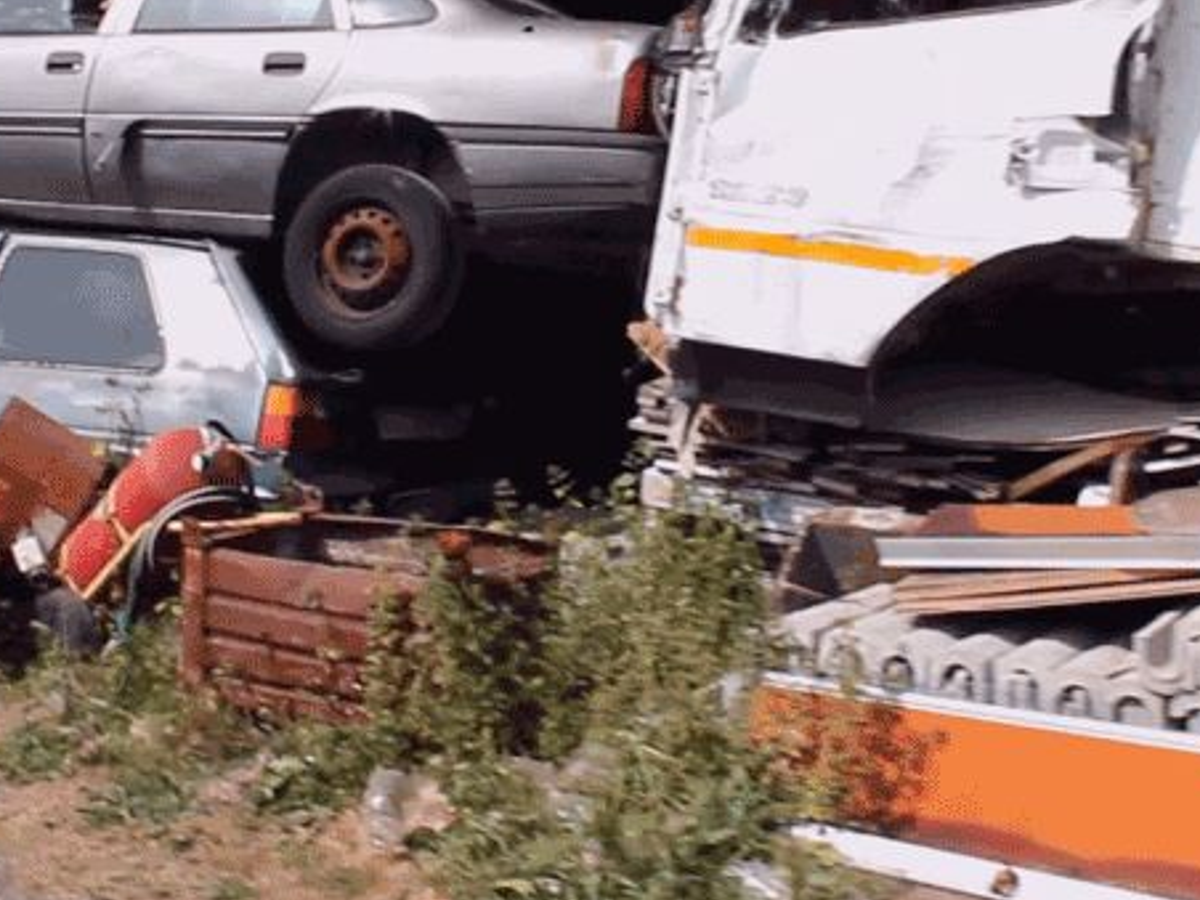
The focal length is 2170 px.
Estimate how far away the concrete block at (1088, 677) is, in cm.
396.1
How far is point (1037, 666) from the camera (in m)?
4.04
